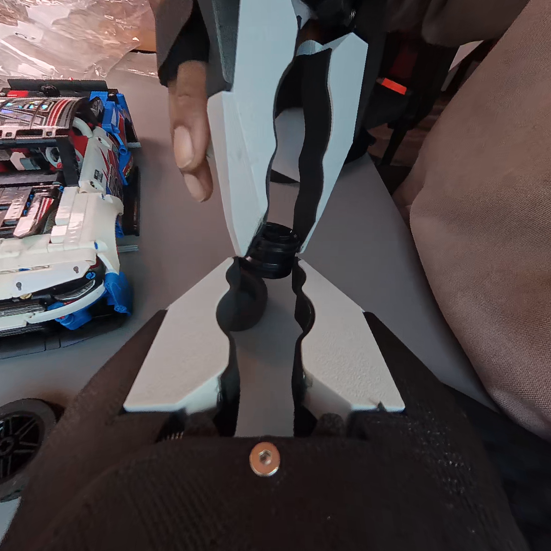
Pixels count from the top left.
Query: Give me the depth of point (297,505). Give it in cm. Return JSON.
Result: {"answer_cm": 4.3}
Query: Say how far point (74,282) is from point (342,418). Give it in cm. Return JSON.
Result: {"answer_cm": 15.9}
Query: Depth to point (74,282), please. Give it in cm. Return JSON.
Result: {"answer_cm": 14.4}
